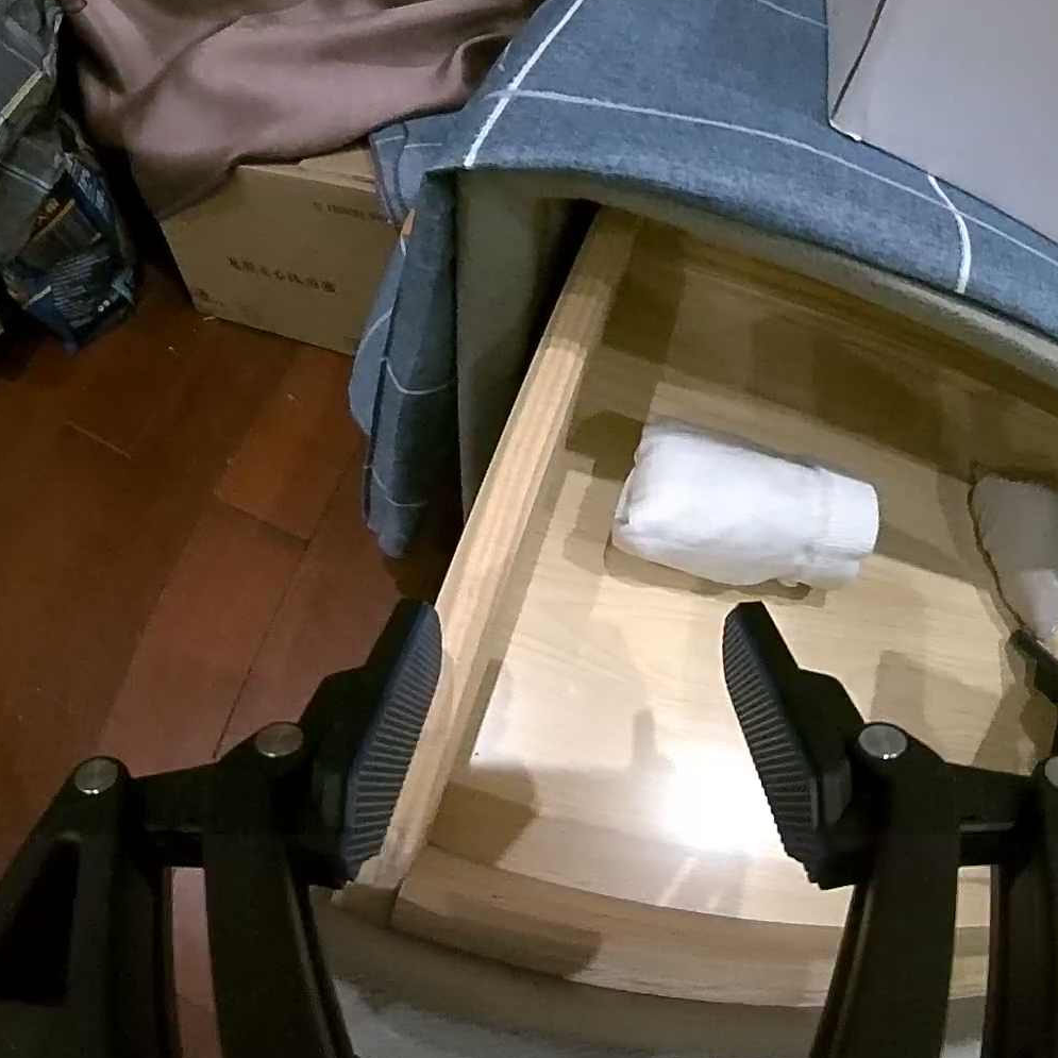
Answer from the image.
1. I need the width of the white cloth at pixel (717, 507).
The white cloth at pixel (717, 507) measures 1.9 inches across.
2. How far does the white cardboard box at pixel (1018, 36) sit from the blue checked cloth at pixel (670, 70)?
Measured point to point, the blue checked cloth at pixel (670, 70) and the white cardboard box at pixel (1018, 36) are 4.1 inches apart.
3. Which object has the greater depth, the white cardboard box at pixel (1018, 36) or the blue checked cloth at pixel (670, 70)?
Between the white cardboard box at pixel (1018, 36) and the blue checked cloth at pixel (670, 70), the one lying at greater depth is the blue checked cloth.
